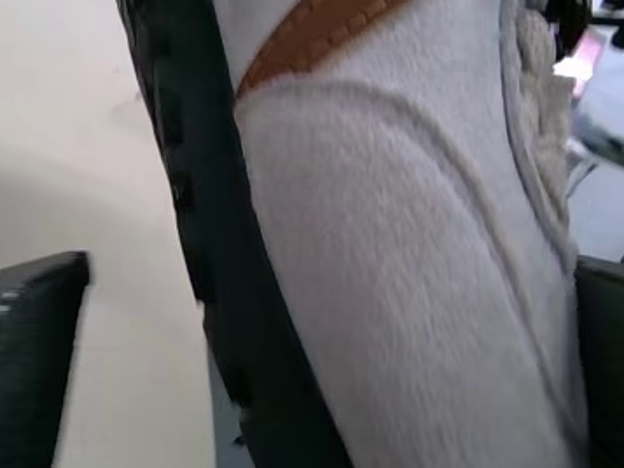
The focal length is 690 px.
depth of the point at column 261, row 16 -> 8.5 centimetres
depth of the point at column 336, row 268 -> 7.3 centimetres
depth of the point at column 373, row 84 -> 7.7 centimetres
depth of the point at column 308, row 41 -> 8.1 centimetres
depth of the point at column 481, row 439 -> 7.2 centimetres
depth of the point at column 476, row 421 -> 7.2 centimetres
